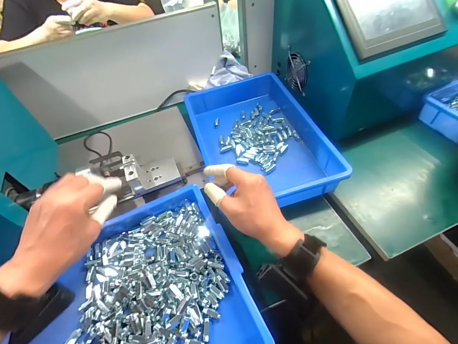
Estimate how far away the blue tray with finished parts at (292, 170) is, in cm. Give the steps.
Endpoints: (215, 87), (307, 199)
Physical span ≈ 32.5 cm
Span in pixels = √((307 − 215)² + (199 − 87)²) = 145 px
Focal length ≈ 250 px
Depth = focal length × physical span ÷ span in pixels = 250 × 32.5 ÷ 145 = 56.0 cm
